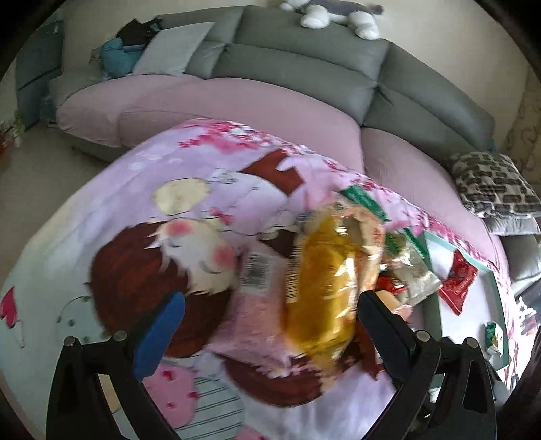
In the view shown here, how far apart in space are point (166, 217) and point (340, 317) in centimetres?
18.6

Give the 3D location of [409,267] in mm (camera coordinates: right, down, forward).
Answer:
(169, 42, 207)

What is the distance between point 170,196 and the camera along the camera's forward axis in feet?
0.70

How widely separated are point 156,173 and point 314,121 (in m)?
0.47

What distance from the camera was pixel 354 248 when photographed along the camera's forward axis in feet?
0.46

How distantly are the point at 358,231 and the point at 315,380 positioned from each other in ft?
0.42

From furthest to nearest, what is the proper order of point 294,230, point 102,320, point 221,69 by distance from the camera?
point 221,69
point 294,230
point 102,320

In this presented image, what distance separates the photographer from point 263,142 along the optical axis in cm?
34.8

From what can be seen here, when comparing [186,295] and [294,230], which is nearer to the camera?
[186,295]

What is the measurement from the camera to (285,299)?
15.0cm

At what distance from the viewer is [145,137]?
0.49 metres

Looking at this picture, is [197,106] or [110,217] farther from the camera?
[197,106]

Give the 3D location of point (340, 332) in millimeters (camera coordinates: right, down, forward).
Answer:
(50, 70, 129)

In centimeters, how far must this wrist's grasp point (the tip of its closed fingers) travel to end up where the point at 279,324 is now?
3.2

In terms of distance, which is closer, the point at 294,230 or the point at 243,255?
the point at 243,255

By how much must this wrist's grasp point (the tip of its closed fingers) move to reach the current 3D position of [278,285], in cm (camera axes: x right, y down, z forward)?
(0.7, 0.6, 2.6)

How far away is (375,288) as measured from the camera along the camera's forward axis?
0.668 feet

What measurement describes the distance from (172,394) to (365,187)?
384 millimetres

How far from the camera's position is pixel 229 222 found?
0.21 metres

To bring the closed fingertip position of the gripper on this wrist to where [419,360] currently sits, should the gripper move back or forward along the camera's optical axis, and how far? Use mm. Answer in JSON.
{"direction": "back", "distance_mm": 82}

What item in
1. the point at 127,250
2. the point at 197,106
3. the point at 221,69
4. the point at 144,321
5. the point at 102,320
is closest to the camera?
the point at 144,321

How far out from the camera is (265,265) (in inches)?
6.56

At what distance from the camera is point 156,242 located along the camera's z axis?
17.9 cm

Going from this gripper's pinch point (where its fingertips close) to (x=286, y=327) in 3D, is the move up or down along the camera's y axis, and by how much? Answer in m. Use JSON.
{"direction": "down", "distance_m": 0.031}

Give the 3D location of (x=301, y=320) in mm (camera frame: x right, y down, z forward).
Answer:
(21, 58, 129)

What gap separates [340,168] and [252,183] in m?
0.19
